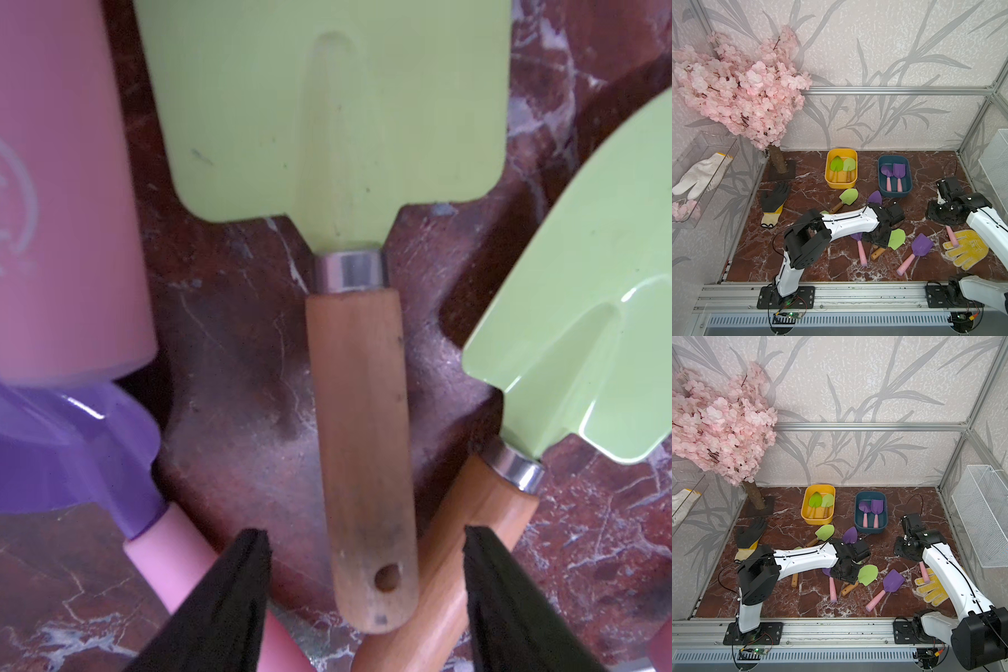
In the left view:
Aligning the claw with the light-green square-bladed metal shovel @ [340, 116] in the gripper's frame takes 5mm to the left and 91mm up.
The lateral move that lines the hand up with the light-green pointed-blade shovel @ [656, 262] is 76mm to the right.
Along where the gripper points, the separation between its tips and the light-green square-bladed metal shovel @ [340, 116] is 34mm.
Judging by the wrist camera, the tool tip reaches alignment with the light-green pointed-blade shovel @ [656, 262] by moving up.
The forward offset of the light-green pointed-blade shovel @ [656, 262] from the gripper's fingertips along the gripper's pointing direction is 33mm.
